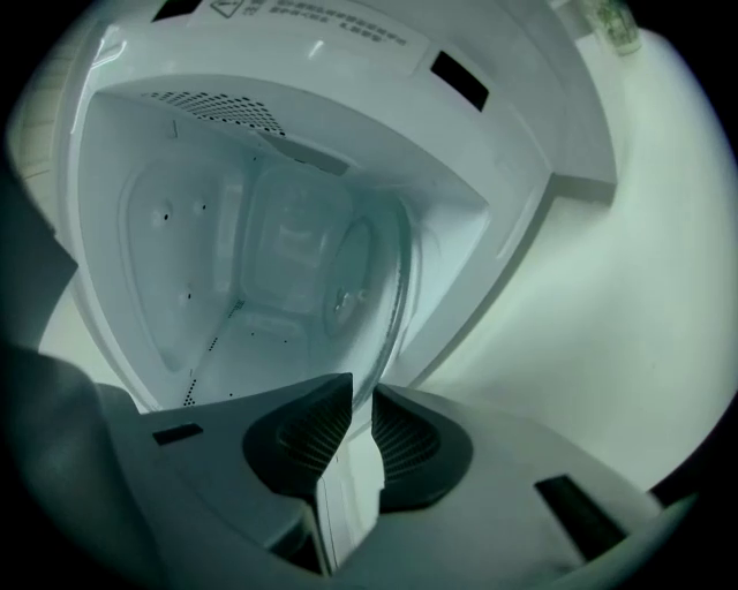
Looking through the camera, the spot at (232, 250) is about 234 mm away.
Measured from the camera, the farther of the spot at (293, 346) and the spot at (238, 373) is the spot at (293, 346).
Seen from the camera, of the spot at (226, 257) and the spot at (490, 343) the further one is the spot at (226, 257).
The spot at (293, 346) and the spot at (232, 250) sit about 193 mm from each other.
The 3D distance between the spot at (490, 343) and the spot at (279, 368) comes to 280 mm.
